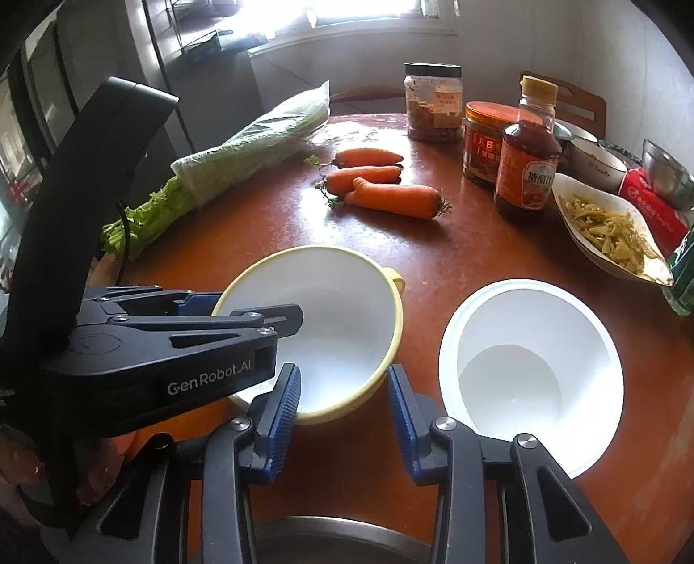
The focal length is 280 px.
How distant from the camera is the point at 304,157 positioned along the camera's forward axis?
1.353ft

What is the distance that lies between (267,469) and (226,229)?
0.29m

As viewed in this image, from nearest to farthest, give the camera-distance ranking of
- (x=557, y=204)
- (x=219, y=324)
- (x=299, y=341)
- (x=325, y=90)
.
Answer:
(x=219, y=324) < (x=299, y=341) < (x=557, y=204) < (x=325, y=90)

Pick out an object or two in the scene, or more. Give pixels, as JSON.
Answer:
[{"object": "metal bowl", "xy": [342, 544]}]

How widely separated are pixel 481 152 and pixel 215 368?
0.33 meters

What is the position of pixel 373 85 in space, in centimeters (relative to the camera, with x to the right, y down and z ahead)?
(11.9, -88.5, 100.3)

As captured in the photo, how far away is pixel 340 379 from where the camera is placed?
154 millimetres

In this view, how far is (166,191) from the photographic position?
0.967 ft

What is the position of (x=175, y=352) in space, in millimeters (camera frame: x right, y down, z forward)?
(-46, 18, 62)

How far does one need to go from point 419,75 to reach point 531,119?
9.23 inches

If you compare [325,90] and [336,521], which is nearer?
[336,521]

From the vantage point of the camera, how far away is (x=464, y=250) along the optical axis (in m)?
0.23

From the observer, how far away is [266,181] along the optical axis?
371 mm

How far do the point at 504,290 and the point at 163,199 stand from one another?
379mm

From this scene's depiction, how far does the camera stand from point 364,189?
0.874 feet

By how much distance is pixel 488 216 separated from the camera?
0.26 m

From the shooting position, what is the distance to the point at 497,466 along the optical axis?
60mm

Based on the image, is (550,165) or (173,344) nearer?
(173,344)
